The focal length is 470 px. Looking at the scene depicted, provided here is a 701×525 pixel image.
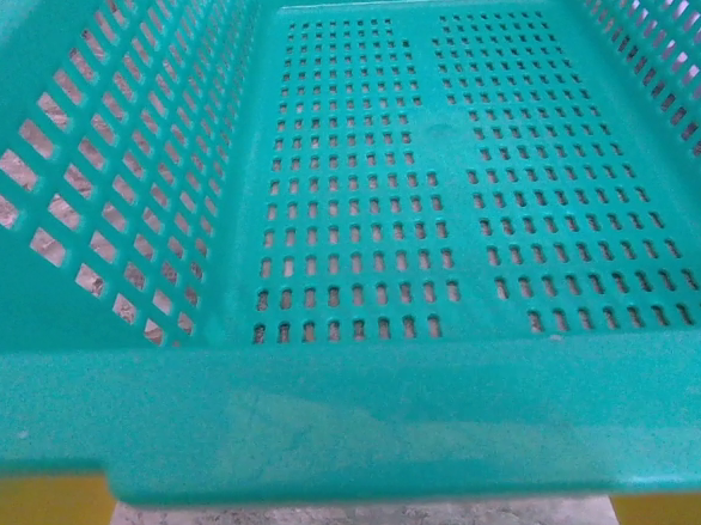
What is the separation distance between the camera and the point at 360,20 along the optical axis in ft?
1.01

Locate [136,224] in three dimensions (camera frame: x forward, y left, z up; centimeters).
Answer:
(14.0, 6.4, 1.1)

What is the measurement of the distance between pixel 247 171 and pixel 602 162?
16.5 cm

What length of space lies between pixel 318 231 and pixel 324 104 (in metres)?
0.09

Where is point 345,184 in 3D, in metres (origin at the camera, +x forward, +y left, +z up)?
(0.214, 0.002, 0.035)

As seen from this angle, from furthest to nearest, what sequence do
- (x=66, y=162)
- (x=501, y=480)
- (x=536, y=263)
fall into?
(x=536, y=263) → (x=66, y=162) → (x=501, y=480)

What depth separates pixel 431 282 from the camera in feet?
0.59

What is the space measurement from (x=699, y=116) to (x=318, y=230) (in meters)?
0.17

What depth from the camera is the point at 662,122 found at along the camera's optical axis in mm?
212

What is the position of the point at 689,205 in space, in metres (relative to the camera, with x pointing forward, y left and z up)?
(0.193, -0.142, 0.024)

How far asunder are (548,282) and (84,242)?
0.512 feet

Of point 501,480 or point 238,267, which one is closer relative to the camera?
point 501,480

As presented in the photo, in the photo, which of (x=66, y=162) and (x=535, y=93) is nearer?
(x=66, y=162)

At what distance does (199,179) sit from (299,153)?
0.06 metres

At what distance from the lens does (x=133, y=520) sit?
138 millimetres

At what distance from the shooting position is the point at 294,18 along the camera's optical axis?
31.1cm

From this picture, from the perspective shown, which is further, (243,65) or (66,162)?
(243,65)

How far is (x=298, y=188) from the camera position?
215 mm

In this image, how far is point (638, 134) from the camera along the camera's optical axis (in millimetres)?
221

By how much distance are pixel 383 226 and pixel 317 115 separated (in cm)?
8.5

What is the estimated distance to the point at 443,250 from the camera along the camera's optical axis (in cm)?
19.0

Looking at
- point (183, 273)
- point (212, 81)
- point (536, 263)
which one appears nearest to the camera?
point (183, 273)

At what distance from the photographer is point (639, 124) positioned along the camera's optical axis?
225 mm
